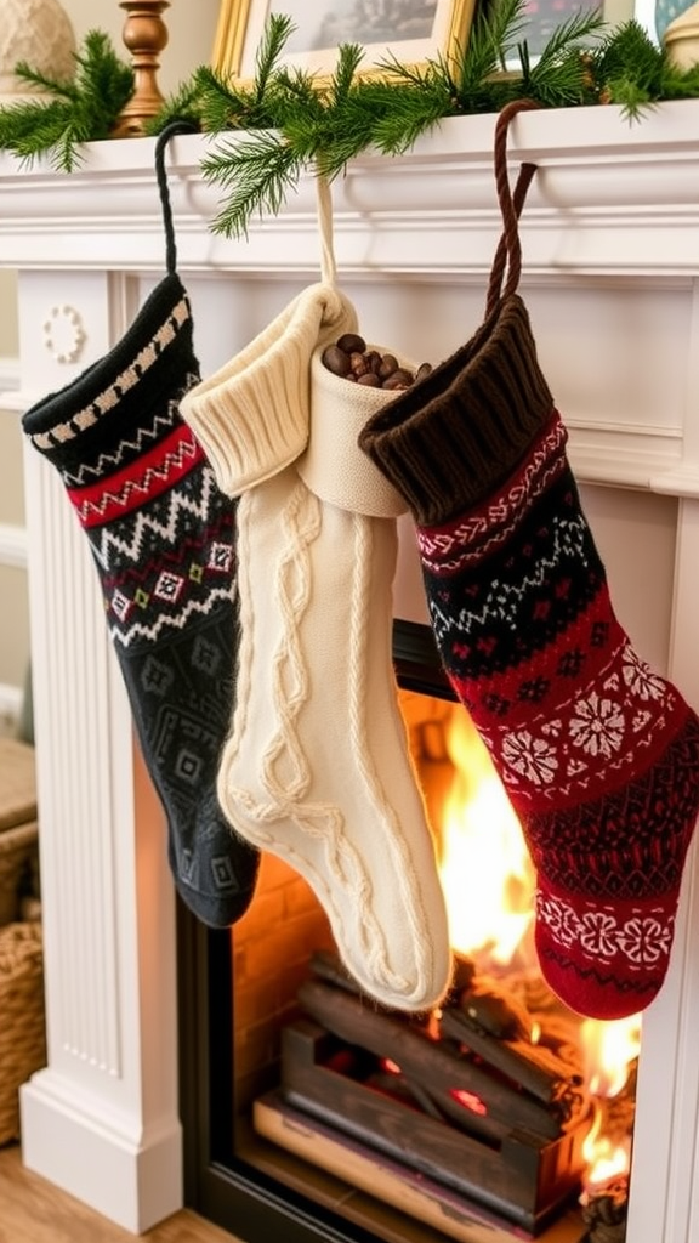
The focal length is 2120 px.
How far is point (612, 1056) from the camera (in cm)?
172.4
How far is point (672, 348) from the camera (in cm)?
136.7
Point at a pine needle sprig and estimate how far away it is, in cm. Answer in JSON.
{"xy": [251, 179], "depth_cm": 143.8}
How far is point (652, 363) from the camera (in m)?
1.38
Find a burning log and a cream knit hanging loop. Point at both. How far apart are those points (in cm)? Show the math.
Burning log: pixel (431, 1065), depth ≈ 177.9 cm
Cream knit hanging loop: pixel (327, 230), depth ≈ 143.3 cm
Difference across the image ≈ 64.1 cm
Depth difference = 177.9 − 143.3 = 34.6 cm
Straight-line distance = √(difference across the image² + depth difference²) = √(64.1² + 34.6²) = 72.8 cm
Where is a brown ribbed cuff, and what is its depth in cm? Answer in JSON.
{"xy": [464, 421], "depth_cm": 126.4}
